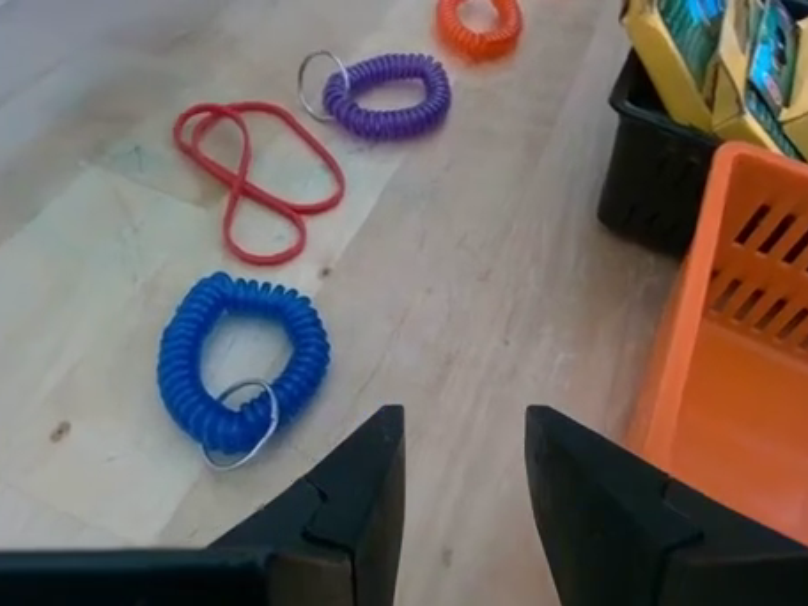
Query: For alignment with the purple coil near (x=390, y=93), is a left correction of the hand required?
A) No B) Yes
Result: B)
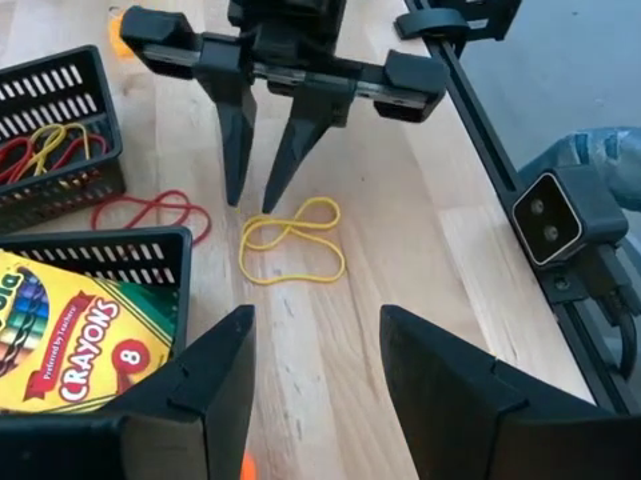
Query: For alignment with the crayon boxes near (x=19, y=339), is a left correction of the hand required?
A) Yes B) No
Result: A)
